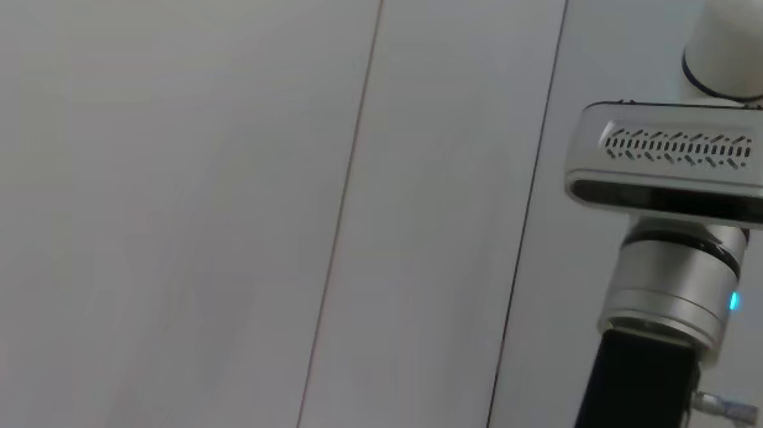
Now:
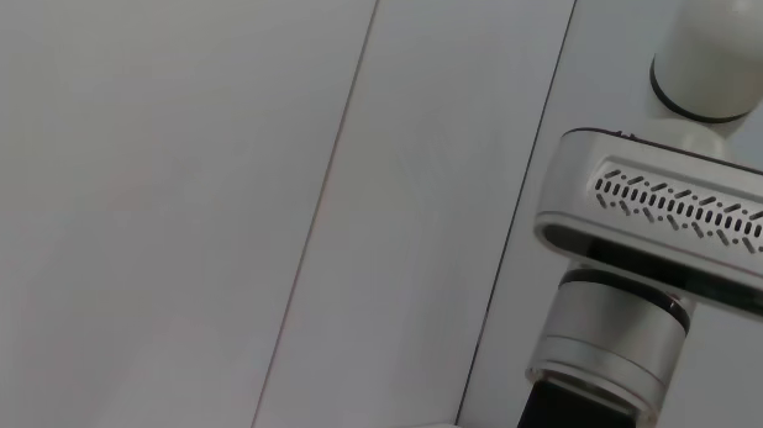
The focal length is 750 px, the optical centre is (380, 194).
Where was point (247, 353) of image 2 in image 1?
[273, 421]
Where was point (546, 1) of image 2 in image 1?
[536, 26]
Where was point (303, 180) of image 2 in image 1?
[313, 243]
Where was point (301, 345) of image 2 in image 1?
[325, 404]
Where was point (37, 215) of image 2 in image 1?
[58, 324]
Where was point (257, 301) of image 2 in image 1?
[278, 368]
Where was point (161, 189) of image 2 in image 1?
[176, 277]
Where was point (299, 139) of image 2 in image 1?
[307, 204]
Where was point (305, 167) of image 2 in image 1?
[315, 229]
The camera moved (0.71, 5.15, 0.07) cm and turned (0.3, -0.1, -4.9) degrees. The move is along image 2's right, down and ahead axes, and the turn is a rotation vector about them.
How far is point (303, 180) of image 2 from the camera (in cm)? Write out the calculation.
Same point in image 1: (313, 243)
Lens distortion: small
With the camera's turn undone = (313, 243) rotated by (-0.3, 0.1, 4.9) degrees = (310, 241)
Shift in y = 241 - 180 = 61 px
Pixels from centre = 241 - 194 = 47 px
Depth = (focal length * move down - pixels from centre * move ahead) / shift = (750 * 5.15 - 47 * 0.07) / 61 = (3862.5 - 3.29) / 61 = 3859.21 / 61 = 63.3 cm
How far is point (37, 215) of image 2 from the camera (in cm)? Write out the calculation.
Same point in image 1: (58, 324)
Lens distortion: small
With the camera's turn undone = (58, 324) rotated by (-0.3, 0.1, 4.9) degrees = (49, 300)
Shift in y = 300 - 215 = 85 px
Pixels from centre = 300 - 194 = 106 px
Depth = (focal length * move down - pixels from centre * move ahead) / shift = (750 * 5.15 - 106 * 0.07) / 85 = (3862.5 - 7.42) / 85 = 3855.08 / 85 = 45.4 cm
